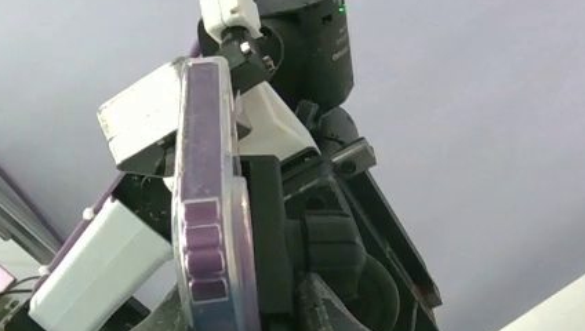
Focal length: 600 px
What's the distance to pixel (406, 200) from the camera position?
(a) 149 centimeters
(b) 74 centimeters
(b) 74 centimeters
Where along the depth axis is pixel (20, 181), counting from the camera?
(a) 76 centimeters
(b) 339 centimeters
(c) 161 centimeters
(a) 76 centimeters
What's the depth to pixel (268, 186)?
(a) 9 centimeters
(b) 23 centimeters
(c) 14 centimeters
(c) 14 centimeters
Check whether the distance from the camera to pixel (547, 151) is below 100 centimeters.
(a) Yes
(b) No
(a) Yes
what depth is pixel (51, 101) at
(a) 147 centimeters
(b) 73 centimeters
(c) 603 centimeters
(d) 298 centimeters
(b) 73 centimeters
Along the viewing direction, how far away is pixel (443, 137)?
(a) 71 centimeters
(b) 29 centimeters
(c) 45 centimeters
(a) 71 centimeters
